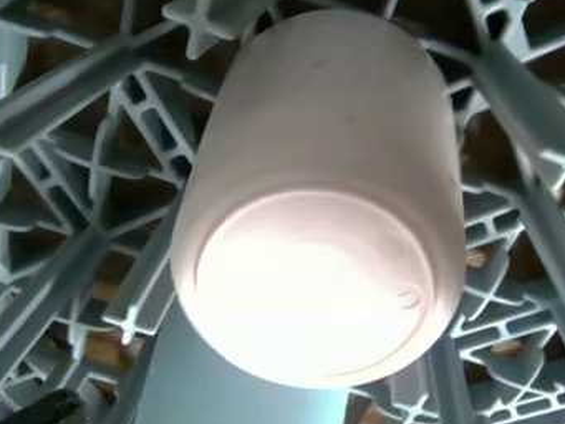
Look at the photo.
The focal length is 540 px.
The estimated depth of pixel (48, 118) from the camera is 0.132 m.
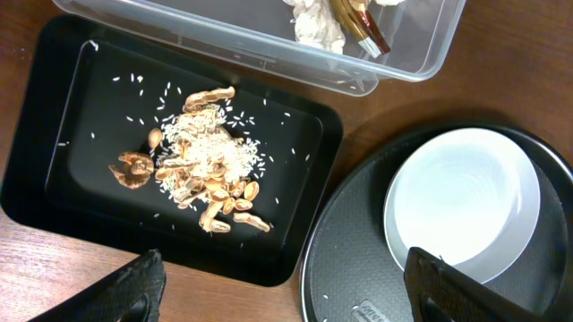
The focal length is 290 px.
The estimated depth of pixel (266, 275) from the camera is 0.304 m.
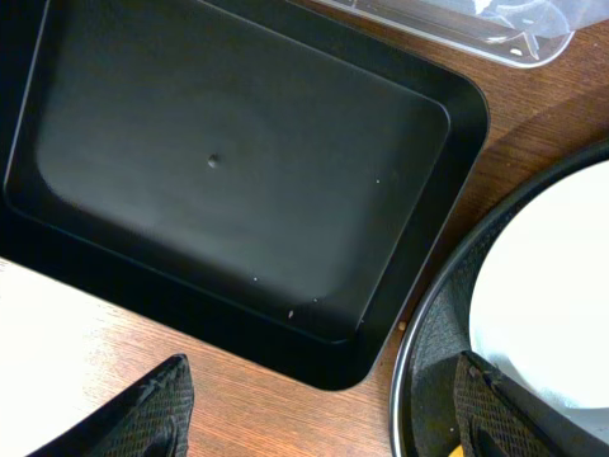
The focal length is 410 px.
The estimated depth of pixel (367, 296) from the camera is 0.266 m.
